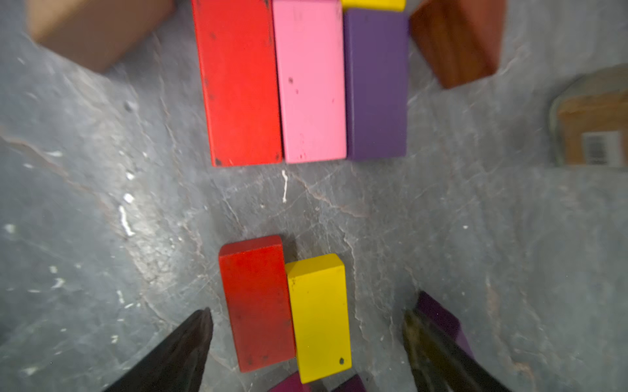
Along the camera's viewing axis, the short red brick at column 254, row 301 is 10.6 centimetres out.
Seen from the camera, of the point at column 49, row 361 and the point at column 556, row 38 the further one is the point at column 556, row 38.
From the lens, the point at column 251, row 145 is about 9.3 centimetres away.
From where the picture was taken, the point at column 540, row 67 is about 13.7 centimetres away.
